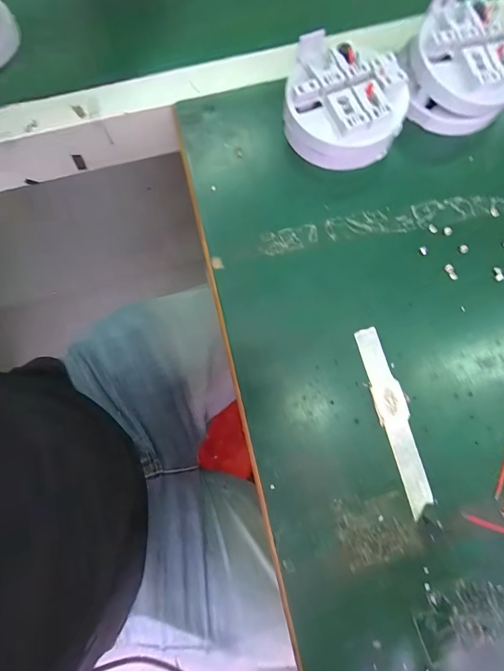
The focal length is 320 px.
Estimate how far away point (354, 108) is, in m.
0.268
